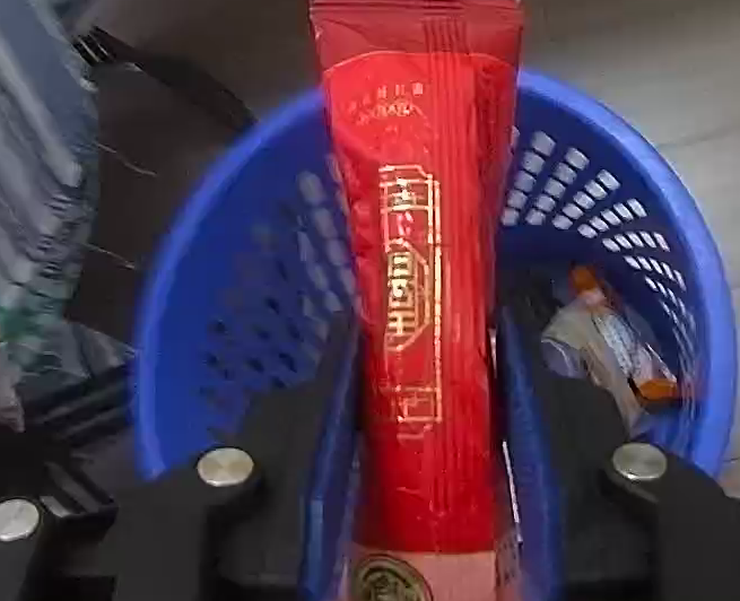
I want to know how far the long red wrapper at (x=424, y=279) is from the camera. Measure in centimetres.

11.4 cm.

How far from the camera would you say the surface at (x=385, y=246) is? Measure in centimetres.

11.5 cm.

Depth-wise, which is further back, the surface at (x=610, y=92) or the surface at (x=450, y=397)?

The surface at (x=610, y=92).

What's the z-distance of the surface at (x=620, y=7) from the camera? Measure in centimetres.

50.6 cm.

Estimate depth: the surface at (x=672, y=111). Measure in centimetres.

47.5 cm.

How far away does the surface at (x=337, y=538) sit from the point where this was shot? Measure in centimetres.

8.9 cm.

Tell me how far into the scene the surface at (x=647, y=496) sits, measured from the camera. Measure in centimetres.

7.7 cm.

Please compute the straight-line distance between the long red wrapper at (x=424, y=279) and the surface at (x=672, y=111). Measure in centimetres.

44.4 cm.

